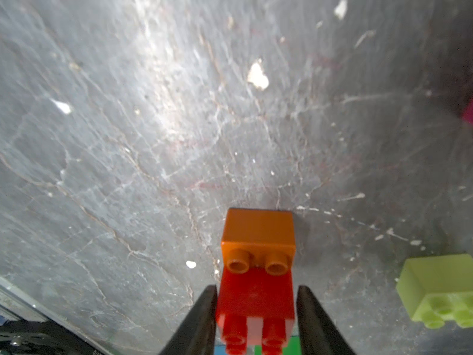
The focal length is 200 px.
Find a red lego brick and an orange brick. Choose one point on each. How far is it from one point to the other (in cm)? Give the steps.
Red lego brick: pixel (255, 303), depth ≈ 8.1 cm
Orange brick: pixel (257, 242), depth ≈ 8.4 cm
Difference across the image ≈ 2.2 cm
Depth difference = 8.4 - 8.1 = 0.3 cm
Distance = sqrt(difference across the image^2 + depth difference^2) = sqrt(2.2^2 + 0.3^2) = 2.2 cm
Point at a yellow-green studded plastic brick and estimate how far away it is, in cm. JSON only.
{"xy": [447, 289], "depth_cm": 10.1}
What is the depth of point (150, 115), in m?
0.074
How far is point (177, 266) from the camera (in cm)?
13.2
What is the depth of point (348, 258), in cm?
11.9
